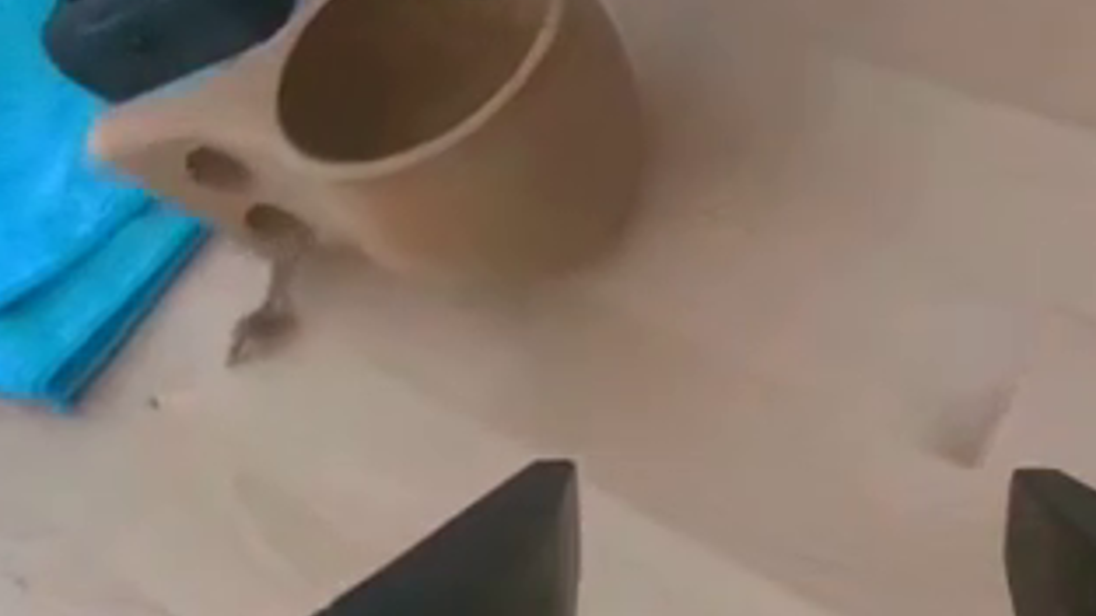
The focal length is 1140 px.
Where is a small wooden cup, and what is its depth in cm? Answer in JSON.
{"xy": [435, 152], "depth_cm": 27.3}
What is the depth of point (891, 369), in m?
0.295
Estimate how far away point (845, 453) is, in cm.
29.2
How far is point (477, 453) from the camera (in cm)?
32.7
